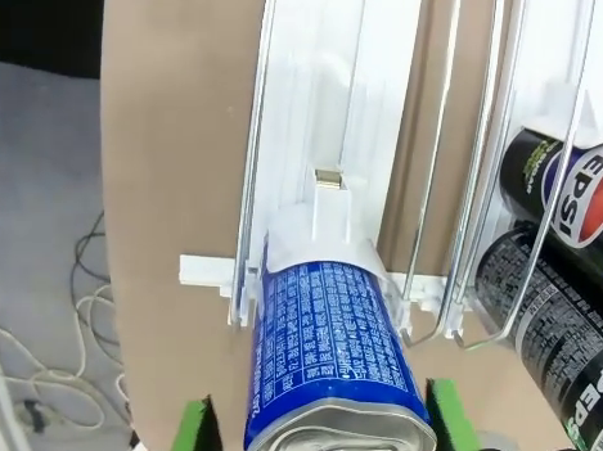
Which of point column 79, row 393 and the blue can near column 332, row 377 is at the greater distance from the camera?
Point column 79, row 393
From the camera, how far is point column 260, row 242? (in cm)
23.0 cm
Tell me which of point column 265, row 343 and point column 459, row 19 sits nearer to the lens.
Point column 265, row 343
